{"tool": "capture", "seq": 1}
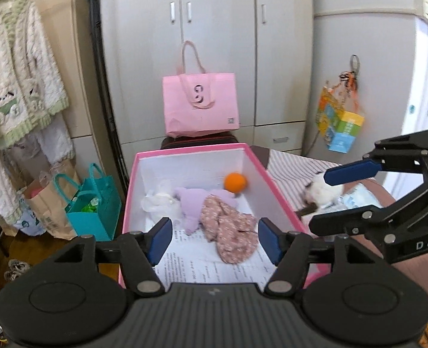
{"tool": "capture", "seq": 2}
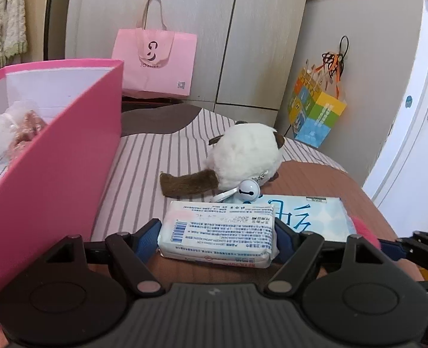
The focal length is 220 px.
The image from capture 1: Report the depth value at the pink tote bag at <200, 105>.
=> 0.911 metres
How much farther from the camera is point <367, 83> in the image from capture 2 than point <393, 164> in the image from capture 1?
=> 0.387 metres
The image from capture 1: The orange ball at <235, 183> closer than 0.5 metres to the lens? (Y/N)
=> Y
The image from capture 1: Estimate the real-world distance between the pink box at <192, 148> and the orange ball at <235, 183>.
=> 0.103 metres
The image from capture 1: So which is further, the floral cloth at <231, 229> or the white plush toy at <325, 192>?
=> The white plush toy
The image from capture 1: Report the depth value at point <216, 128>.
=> 0.936 metres
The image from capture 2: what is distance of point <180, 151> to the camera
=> 0.297 metres
